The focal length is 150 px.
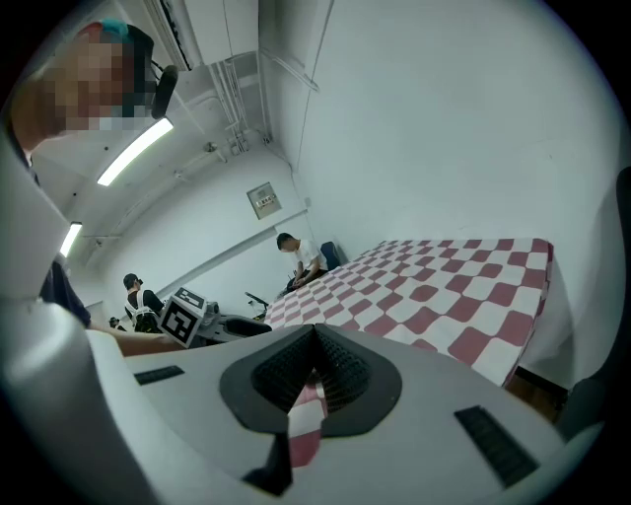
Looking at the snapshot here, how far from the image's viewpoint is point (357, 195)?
1.20 metres

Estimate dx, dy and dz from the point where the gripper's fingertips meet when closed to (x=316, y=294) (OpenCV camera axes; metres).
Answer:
(0.015, 0.183, 0.700)

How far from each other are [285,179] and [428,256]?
2646 mm

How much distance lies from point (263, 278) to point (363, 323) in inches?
100.23

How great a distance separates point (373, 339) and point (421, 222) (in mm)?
872

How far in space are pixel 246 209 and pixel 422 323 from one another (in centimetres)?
282.5

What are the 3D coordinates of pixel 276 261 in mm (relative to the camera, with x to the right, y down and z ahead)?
(-724, 188, 2716)

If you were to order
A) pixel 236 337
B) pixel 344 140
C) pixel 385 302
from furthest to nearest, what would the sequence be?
1. pixel 344 140
2. pixel 385 302
3. pixel 236 337

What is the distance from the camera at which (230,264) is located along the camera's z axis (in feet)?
8.36

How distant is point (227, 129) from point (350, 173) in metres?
2.29

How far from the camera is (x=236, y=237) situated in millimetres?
2510

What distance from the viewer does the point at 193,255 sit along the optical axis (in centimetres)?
235.9

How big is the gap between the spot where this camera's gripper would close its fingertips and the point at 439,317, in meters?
0.38

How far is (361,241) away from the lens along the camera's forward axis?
1.54 meters

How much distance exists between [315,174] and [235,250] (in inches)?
76.15

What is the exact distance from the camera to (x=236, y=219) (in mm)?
2482

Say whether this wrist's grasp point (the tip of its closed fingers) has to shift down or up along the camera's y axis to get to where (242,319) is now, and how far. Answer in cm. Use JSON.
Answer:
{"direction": "down", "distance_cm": 8.7}

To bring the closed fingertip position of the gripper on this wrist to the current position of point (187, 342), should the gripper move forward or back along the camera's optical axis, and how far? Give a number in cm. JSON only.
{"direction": "forward", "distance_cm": 5.5}

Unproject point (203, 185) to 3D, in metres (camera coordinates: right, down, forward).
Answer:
(-2.109, -1.243, 2.290)

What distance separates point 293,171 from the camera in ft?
8.22

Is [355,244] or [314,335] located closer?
[314,335]

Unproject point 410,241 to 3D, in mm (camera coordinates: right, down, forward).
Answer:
(600, -67, 846)

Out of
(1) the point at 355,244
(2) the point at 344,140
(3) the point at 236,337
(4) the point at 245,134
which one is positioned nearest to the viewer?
(3) the point at 236,337

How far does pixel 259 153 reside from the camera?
2438 millimetres

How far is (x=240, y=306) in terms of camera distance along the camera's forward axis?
8.661 feet

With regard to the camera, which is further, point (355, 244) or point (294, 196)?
point (294, 196)

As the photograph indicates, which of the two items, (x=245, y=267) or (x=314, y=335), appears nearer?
(x=314, y=335)
